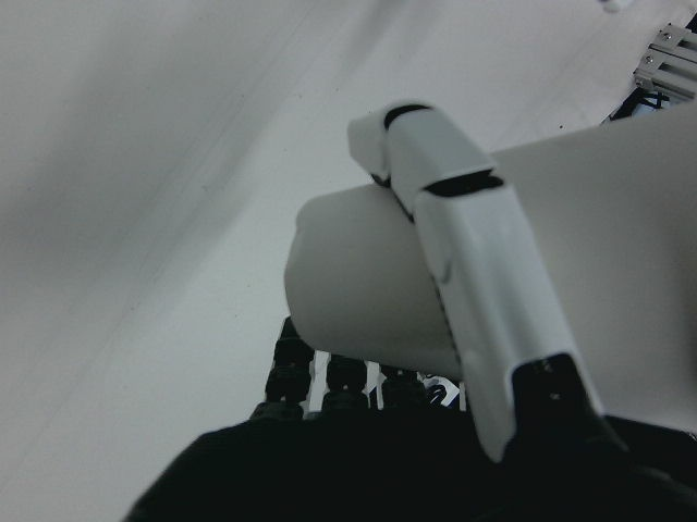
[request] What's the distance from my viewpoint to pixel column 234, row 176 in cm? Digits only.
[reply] 37.0
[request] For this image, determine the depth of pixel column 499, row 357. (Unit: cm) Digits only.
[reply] 8.0
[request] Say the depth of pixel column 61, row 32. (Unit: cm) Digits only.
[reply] 26.3
